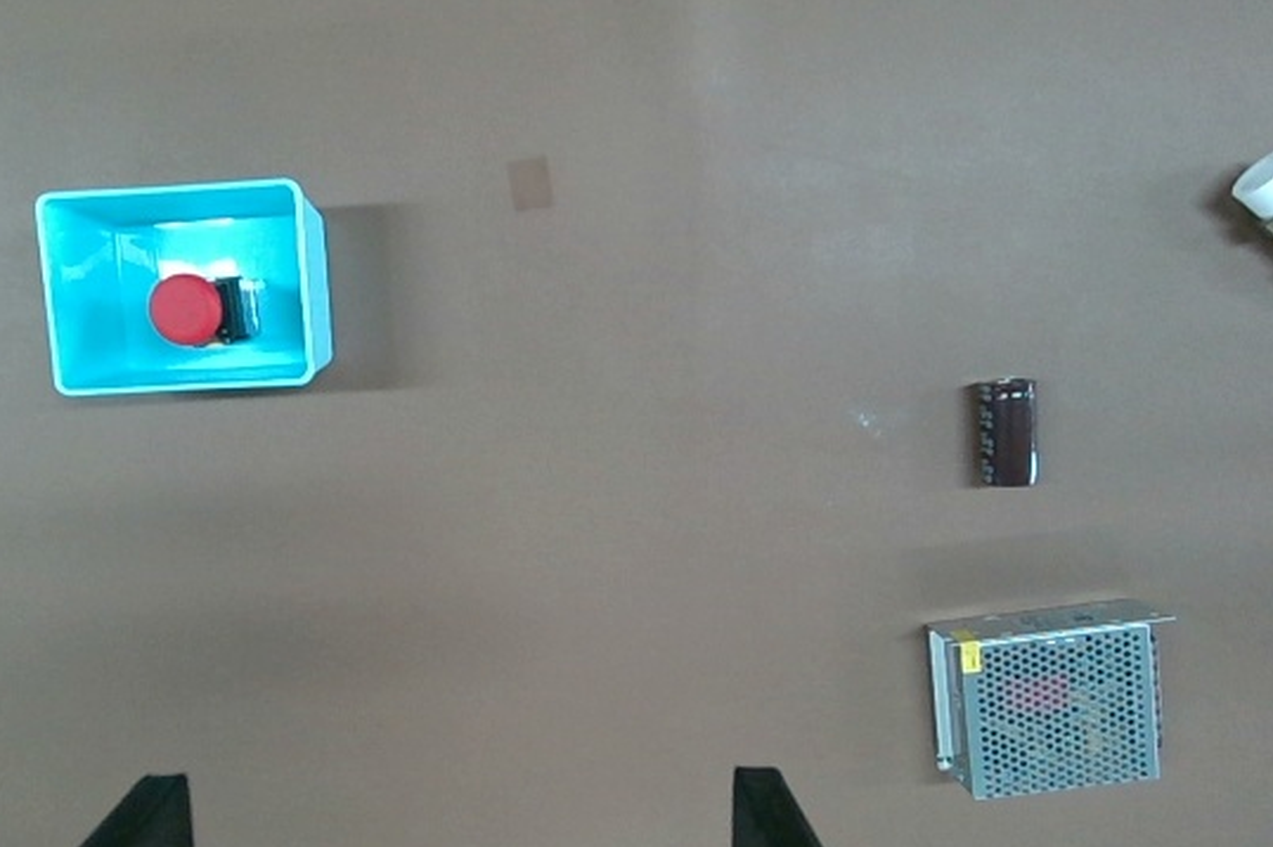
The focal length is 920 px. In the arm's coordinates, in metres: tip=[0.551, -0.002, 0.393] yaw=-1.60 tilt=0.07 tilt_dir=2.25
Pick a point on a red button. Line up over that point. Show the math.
Red button: pixel (183, 304)
Where the gripper would land: (544, 459)
Offset right in the picture ≈ -0.185 m
Offset up in the picture ≈ 0.098 m
Picture right, in the arm's axes = (cos(yaw), sin(yaw)) = (cos(-1.60), sin(-1.60)) = (-0.029, -1.000)
Picture up, in the arm's axes = (-sin(yaw), cos(yaw)) = (1.000, -0.029)
Move = offset right * picture right + offset up * picture up = -0.185 * (-0.029, -1.000) + 0.098 * (1.000, -0.029) = (0.103, 0.182) m
Target = tip + move = (0.551, -0.002) + (0.103, 0.182) = (0.654, 0.180) m
Length of the move = sqrt(0.103^2 + 0.182^2) = 0.209 m
Already lined up (within 0.02 m)? 0.209 >= 0.02, so no
